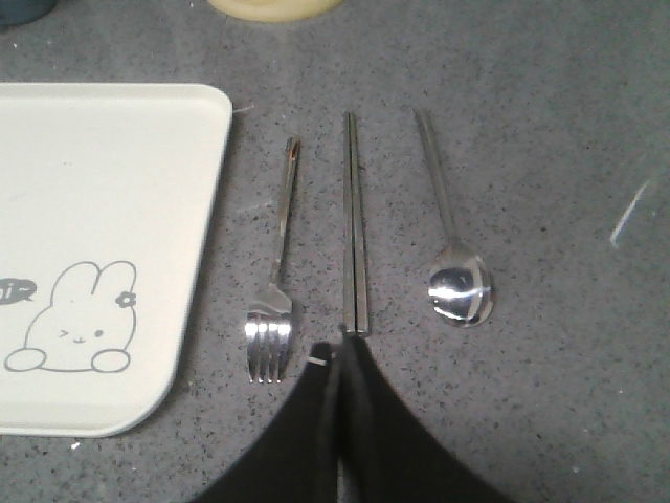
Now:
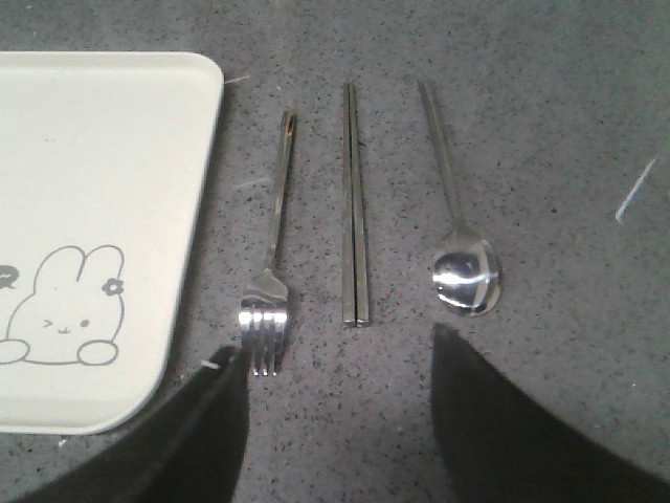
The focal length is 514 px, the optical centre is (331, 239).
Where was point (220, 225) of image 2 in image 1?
[227, 242]
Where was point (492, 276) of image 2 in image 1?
[485, 290]
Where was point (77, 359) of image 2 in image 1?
[91, 367]
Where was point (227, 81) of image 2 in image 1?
[236, 110]
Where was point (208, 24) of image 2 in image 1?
[218, 58]
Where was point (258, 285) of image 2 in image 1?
[263, 298]
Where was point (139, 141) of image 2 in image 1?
[152, 165]
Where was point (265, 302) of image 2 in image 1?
[270, 313]
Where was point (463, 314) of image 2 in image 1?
[457, 326]
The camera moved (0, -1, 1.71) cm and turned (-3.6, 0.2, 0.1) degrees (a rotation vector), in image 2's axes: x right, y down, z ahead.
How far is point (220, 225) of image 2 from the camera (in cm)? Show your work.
Match in image 1: (227, 242)
Lens distortion: small
Corrected for the turn = (227, 242) rotated by (3.6, -0.2, -0.1) degrees = (225, 210)
Disparity in y = 210 - 225 = -15 px
Pixels from centre = 210 - 239 = -29 px
Depth = (focal length * move down - pixels from centre * move ahead) / disparity = (514 * (-1) - (-29) * 1.71) / (-15) = (-514 - (-49.59)) / (-15) = -464.41 / (-15) = 31.0 cm
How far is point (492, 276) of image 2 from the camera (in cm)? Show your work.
Match in image 1: (485, 290)
Lens distortion: small
Corrected for the turn = (485, 290) rotated by (3.6, -0.2, -0.1) degrees = (482, 257)
Disparity in y = 257 - 276 = -19 px
Pixels from centre = 257 - 239 = 18 px
Depth = (focal length * move down - pixels from centre * move ahead) / disparity = (514 * (-1) - 18 * 1.71) / (-19) = (-514 - 30.78) / (-19) = -544.78 / (-19) = 28.7 cm
